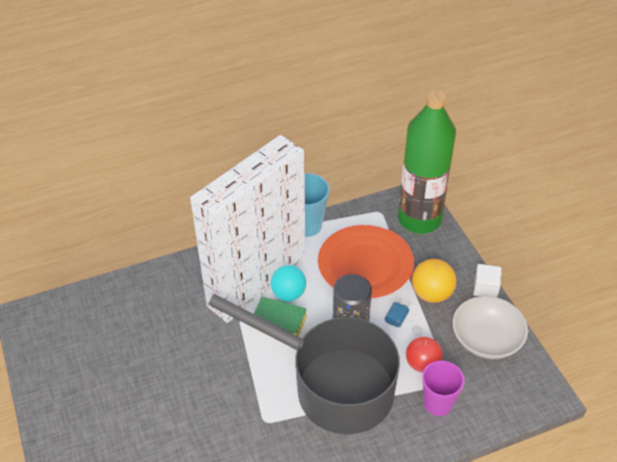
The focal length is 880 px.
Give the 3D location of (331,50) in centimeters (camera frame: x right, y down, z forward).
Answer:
(9.3, -74.4, 361.4)

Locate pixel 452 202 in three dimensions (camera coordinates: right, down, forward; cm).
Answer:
(49.9, -9.9, 304.3)

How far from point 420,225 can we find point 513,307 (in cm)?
25.2

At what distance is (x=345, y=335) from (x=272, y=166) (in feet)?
1.045

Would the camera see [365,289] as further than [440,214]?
No

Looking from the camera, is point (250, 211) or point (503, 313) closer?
point (250, 211)

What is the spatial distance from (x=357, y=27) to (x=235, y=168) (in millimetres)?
2435

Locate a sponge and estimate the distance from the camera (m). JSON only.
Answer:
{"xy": [281, 314], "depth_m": 1.559}

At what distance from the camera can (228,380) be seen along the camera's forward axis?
4.928ft

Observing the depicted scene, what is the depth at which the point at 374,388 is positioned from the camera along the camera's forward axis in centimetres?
148.5

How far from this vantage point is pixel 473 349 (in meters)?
1.531

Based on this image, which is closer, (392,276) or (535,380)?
(535,380)

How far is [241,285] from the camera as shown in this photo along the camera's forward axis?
5.072 ft

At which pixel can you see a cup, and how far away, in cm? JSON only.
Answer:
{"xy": [442, 384], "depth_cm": 146.7}

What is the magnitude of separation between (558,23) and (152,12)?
1.737 meters

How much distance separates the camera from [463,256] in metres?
1.682

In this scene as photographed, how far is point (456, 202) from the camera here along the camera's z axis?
3.043 meters

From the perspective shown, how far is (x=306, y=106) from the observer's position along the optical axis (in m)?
3.383

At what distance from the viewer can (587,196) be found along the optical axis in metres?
3.058
